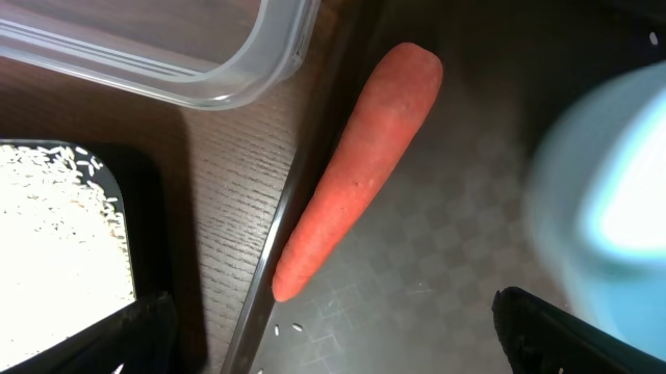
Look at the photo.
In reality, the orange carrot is 1.0 inches wide.
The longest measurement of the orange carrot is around 5.0 inches.
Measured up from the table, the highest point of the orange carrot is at 1.2 inches.
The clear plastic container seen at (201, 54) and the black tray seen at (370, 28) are 3.3 inches apart.
